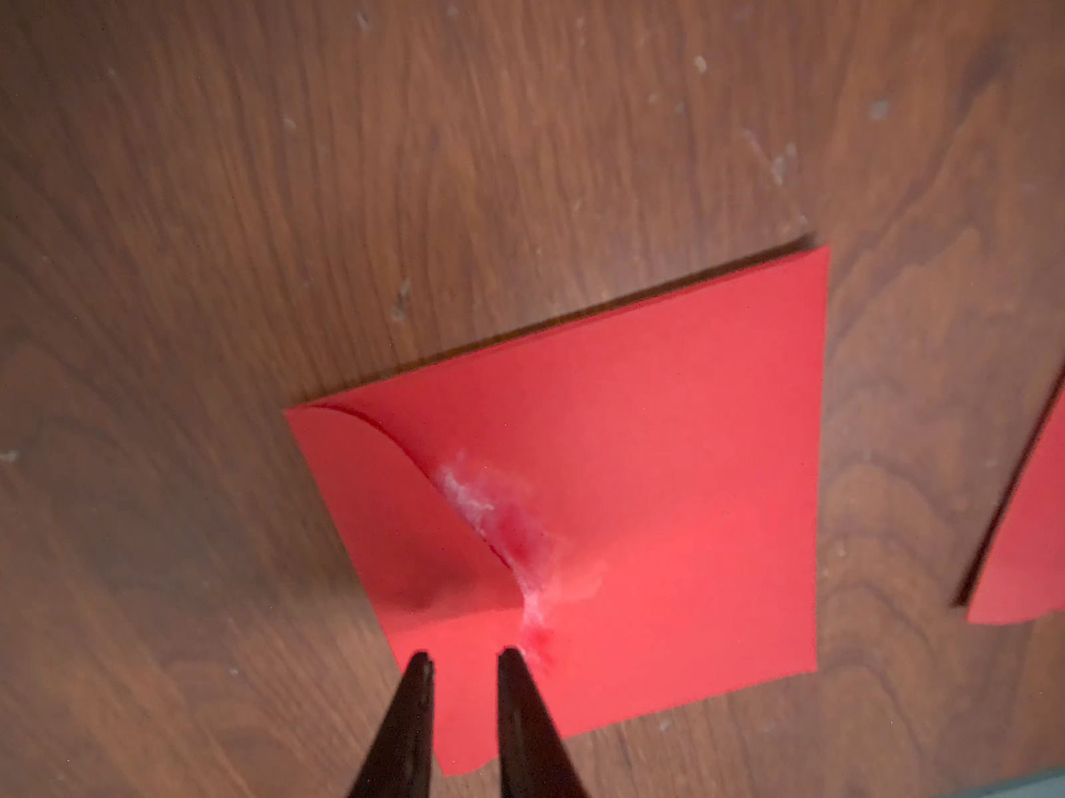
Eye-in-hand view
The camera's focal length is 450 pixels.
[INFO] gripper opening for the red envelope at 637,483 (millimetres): 110
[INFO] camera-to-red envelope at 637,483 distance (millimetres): 103
